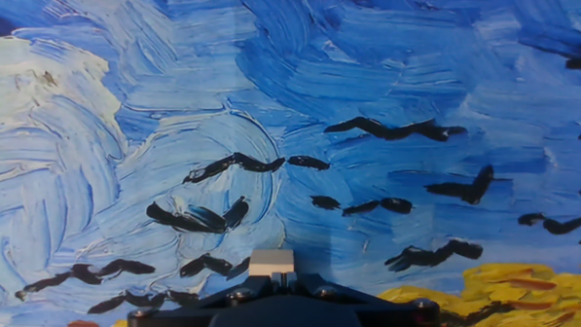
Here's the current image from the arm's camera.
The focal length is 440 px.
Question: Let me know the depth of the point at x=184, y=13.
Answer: The point at x=184, y=13 lies at roughly 293 mm from the camera.

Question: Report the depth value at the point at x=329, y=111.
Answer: Measured from the camera, the point at x=329, y=111 is 304 mm away.

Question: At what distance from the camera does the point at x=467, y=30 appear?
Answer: From the lens, the point at x=467, y=30 is about 299 mm away.

